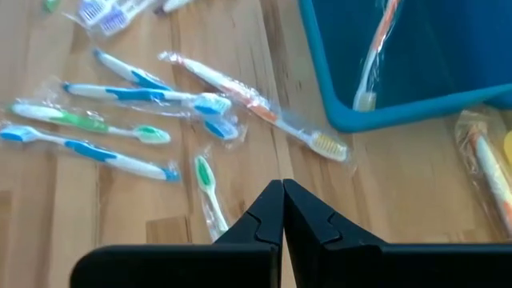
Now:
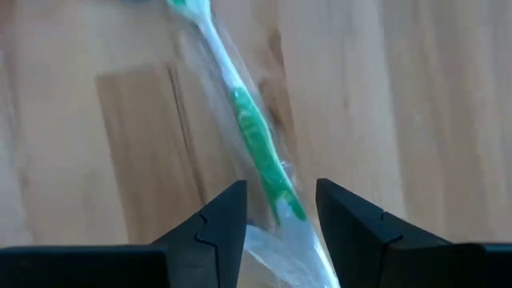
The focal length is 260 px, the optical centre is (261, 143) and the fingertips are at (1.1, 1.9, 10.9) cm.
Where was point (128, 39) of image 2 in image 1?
[167, 203]
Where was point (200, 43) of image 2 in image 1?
[207, 206]
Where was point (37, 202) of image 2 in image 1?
out of view
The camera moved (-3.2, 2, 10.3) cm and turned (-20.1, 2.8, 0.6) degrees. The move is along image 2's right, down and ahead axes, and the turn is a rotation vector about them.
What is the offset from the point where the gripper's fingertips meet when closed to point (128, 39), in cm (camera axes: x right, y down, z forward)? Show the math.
Match in image 1: (167, 203)
Lens distortion: small
Without the rotation = (167, 203) rotated by (20.1, -2.8, -0.6) degrees = (154, 112)
Parallax in y = 112 - 39 = 73 px
Pixels from centre = 112 - 143 = -31 px
Depth = (focal length * move down - pixels from centre * move ahead) / parallax = (260 * 2 - (-31) * 10.3) / 73 = (520 - (-319.3)) / 73 = 839.3 / 73 = 11.5 cm
Right of the camera = (x - centre x) * depth / focal length = (128 - 261) * 11.5 / 260 = -5.9 cm
Down from the camera = (y - centre y) * depth / focal length = (39 - 143) * 11.5 / 260 = -4.6 cm
Offset = (right, down, depth) - fingertips = (-5.9, -4.6, 11.5) - (1.1, 1.9, 10.9) = (-7.0, -6.5, 0.6) cm
If I closed now, would that point be between the fingertips? no
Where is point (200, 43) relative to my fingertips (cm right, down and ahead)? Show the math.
Match in image 1: (207, 206)
Lens distortion: small
Without the rotation = (207, 206) rotated by (20.1, -2.8, -0.6) degrees = (195, 114)
Parallax in y = 114 - 43 = 71 px
Pixels from centre = 114 - 143 = -29 px
Depth = (focal length * move down - pixels from centre * move ahead) / parallax = (260 * 2 - (-29) * 10.3) / 71 = (520 - (-298.7)) / 71 = 818.7 / 71 = 11.5 cm
Right of the camera = (x - centre x) * depth / focal length = (200 - 261) * 11.5 / 260 = -2.7 cm
Down from the camera = (y - centre y) * depth / focal length = (43 - 143) * 11.5 / 260 = -4.4 cm
Offset = (right, down, depth) - fingertips = (-2.7, -4.4, 11.5) - (1.1, 1.9, 10.9) = (-3.8, -6.3, 0.6) cm
If I closed now, would that point be between the fingertips? no
